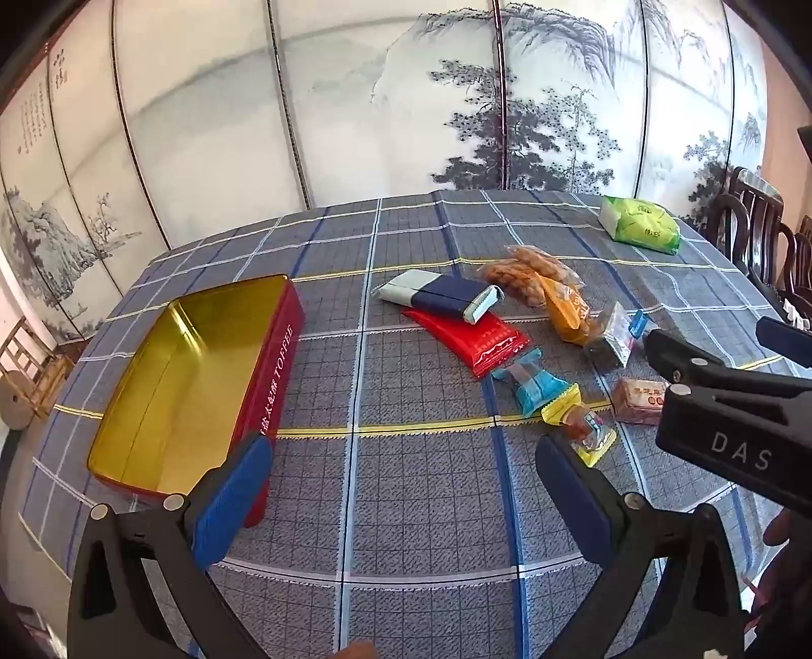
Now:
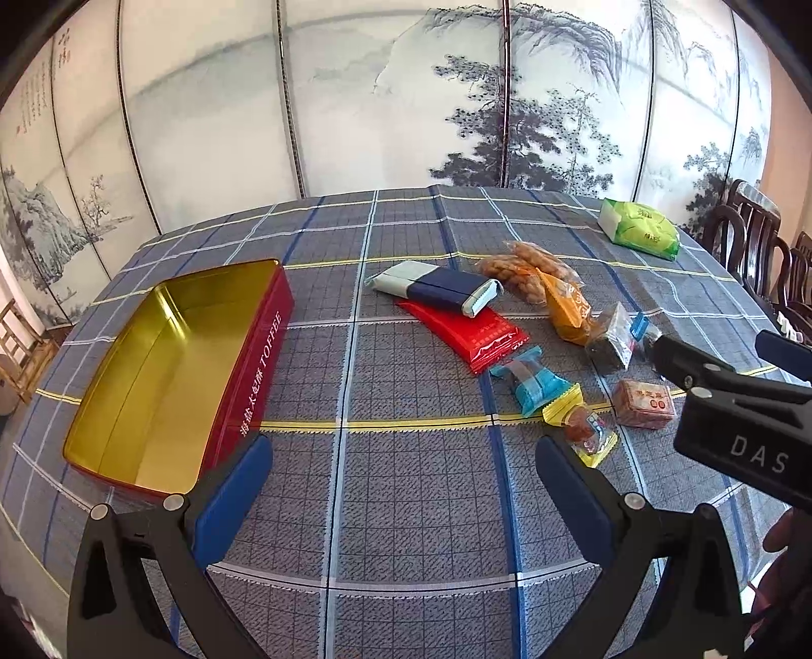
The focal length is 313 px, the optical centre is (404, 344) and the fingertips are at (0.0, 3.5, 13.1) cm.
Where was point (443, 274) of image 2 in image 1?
[445, 282]
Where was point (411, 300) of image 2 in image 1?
[416, 309]
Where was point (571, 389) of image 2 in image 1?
[569, 389]
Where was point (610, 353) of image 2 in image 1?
[608, 352]
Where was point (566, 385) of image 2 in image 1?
[564, 385]
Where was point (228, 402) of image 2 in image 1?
[246, 412]
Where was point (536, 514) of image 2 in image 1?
[537, 509]
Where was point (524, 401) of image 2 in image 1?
[524, 402]
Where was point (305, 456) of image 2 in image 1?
[320, 460]
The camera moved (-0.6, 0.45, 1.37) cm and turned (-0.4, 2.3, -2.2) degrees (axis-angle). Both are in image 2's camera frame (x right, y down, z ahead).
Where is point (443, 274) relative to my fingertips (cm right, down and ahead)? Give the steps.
Same point in image 1: (445, 282)
Lens distortion: small
Without the rotation = (445, 282) rotated by (0.4, -2.3, 2.2) degrees = (435, 281)
Parallax in x = 435 - 443 = -8 px, too small to triangulate
Depth by eye ≈ 28.8 cm
Right of the camera ≈ 3.7 cm
Down from the camera ≈ -6.6 cm
Offset = (right, down, depth) - fingertips = (3.7, -6.6, 28.8) - (0.0, 3.5, 13.1) = (3.7, -10.1, 15.7) cm
Would closing now pinch that exact spot? no
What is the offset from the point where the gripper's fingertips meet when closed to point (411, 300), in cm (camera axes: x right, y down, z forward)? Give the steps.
Same point in image 1: (416, 309)
Lens distortion: small
Without the rotation = (416, 309) rotated by (0.4, -2.3, 2.2) degrees = (405, 307)
Parallax in y = 307 - 300 = 7 px, too small to triangulate
Depth by eye ≈ 29.0 cm
Right of the camera = (x - centre x) · depth / focal length = (411 - 404) · 29.0 / 313 = 0.6 cm
Down from the camera = (y - centre y) · depth / focal length = (300 - 344) · 29.0 / 313 = -4.1 cm
Offset = (right, down, depth) - fingertips = (0.6, -4.1, 29.0) - (0.0, 3.5, 13.1) = (0.6, -7.6, 15.9) cm
Would closing now pinch that exact spot? no
